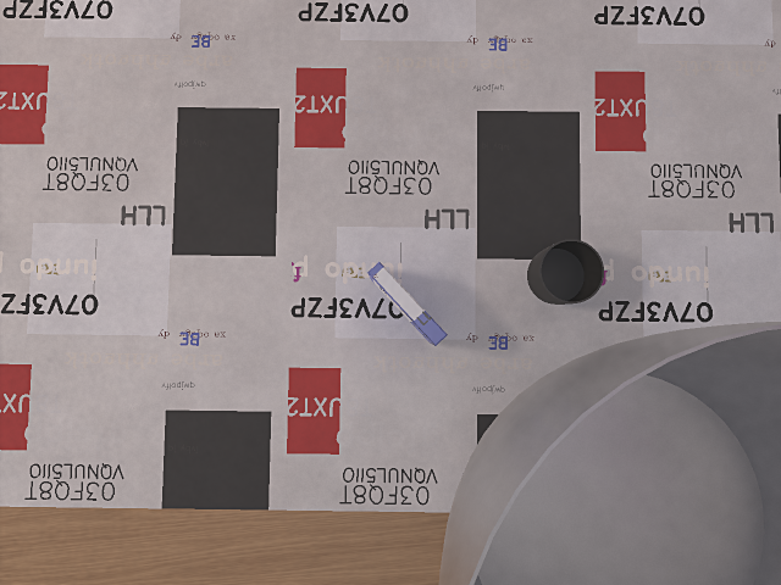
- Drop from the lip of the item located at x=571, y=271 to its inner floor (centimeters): 2.6 cm
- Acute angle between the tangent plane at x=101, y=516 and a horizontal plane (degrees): 0 degrees
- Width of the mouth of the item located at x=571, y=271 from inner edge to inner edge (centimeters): 3.6 cm
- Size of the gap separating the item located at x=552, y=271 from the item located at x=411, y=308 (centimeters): 6.4 cm
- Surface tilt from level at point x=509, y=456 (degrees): 88 degrees
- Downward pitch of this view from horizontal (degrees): 86 degrees
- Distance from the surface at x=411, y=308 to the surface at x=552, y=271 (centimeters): 10.3 cm
